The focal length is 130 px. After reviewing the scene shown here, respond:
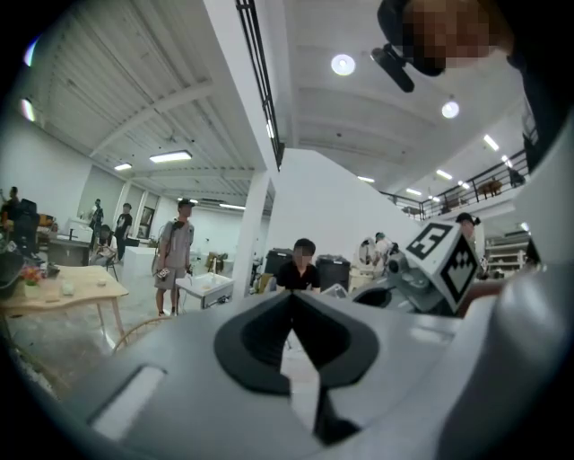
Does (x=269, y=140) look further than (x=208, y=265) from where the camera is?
No

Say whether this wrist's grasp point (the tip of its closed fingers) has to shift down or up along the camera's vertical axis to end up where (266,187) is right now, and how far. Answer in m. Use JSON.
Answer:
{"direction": "up", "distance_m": 0.714}

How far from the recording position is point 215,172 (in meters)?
2.795

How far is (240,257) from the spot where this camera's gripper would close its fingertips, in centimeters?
207.2

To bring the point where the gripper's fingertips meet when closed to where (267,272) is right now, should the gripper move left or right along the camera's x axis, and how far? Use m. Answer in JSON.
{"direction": "left", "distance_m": 0.347}

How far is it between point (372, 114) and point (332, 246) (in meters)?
4.966

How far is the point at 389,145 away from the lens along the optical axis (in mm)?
4582

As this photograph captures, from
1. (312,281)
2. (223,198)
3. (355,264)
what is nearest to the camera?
(312,281)

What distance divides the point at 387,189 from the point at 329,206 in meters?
7.010

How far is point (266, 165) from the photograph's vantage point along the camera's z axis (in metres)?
2.150

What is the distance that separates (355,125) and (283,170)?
386.1 cm

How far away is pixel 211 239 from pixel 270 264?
3.901 metres

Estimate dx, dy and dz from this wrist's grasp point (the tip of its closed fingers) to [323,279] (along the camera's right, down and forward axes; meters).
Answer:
(0.555, 0.842, 1.943)

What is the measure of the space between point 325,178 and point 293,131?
262.4cm

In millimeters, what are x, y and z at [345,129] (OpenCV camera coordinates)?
(2331, -3850, 4604)

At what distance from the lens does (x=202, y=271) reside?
4.219m

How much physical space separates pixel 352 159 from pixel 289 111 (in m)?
4.161

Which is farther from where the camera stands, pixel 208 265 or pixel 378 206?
pixel 208 265

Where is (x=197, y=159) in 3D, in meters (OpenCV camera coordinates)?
(-1.948, -1.397, 2.426)

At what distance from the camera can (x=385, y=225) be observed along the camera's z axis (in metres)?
2.928

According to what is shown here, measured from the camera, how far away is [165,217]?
407.4 cm

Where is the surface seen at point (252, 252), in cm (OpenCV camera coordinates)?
(-57.0, 43.8, 208.0)

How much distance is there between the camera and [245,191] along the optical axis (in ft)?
13.139

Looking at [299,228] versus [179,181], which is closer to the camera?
[299,228]

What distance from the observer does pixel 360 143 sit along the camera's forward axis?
502.4 centimetres

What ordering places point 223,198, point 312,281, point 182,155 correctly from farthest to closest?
point 223,198
point 182,155
point 312,281

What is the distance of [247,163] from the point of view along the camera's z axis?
255.7cm
